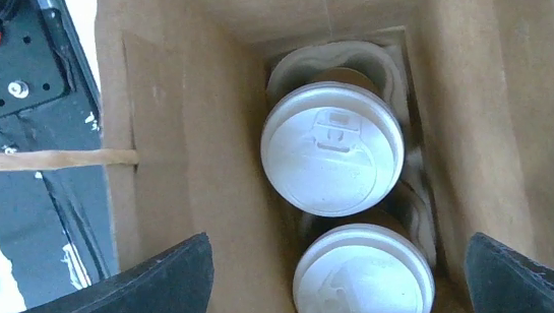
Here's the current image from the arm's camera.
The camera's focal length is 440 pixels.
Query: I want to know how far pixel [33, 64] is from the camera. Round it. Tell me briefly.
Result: Approximately 16 in.
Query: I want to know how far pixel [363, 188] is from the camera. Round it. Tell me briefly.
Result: Approximately 10 in.
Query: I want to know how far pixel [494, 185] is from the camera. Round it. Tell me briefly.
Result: Approximately 8 in.
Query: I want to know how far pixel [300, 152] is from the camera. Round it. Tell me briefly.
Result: Approximately 10 in.
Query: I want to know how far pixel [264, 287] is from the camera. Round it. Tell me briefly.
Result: Approximately 9 in.
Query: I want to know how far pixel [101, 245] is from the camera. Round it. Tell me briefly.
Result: Approximately 16 in.
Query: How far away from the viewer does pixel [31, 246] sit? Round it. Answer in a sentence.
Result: I'd say 16 in.
